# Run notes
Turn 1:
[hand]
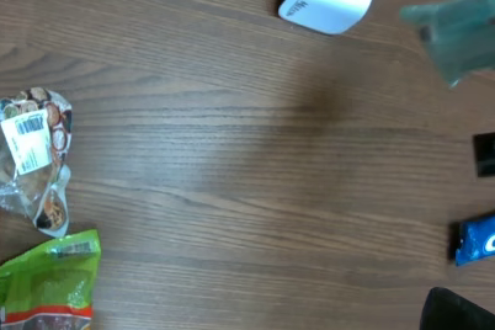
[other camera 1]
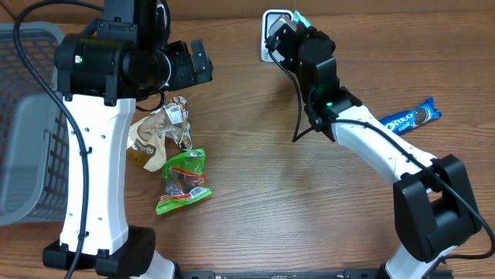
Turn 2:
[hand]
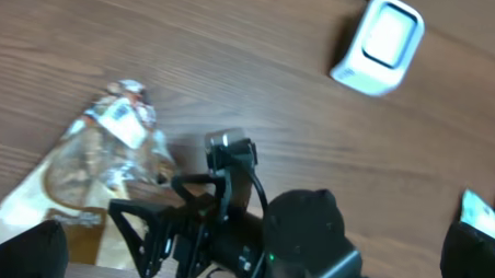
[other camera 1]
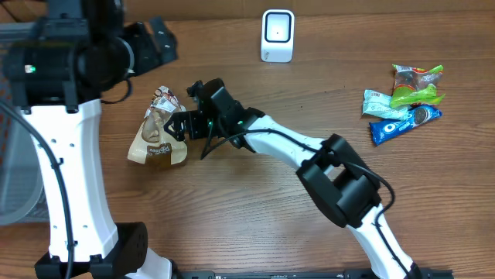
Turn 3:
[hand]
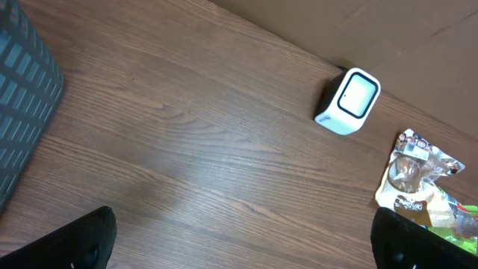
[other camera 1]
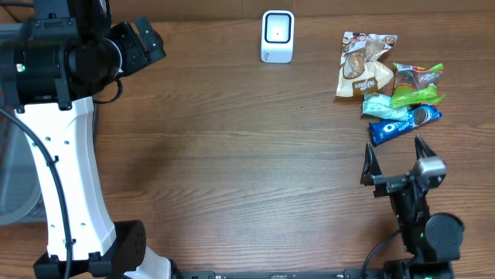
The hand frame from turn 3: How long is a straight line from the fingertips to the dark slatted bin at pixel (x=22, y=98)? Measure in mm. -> 329 mm
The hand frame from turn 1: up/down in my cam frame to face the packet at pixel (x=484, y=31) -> Up
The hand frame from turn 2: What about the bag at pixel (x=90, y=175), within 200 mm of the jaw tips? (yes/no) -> No
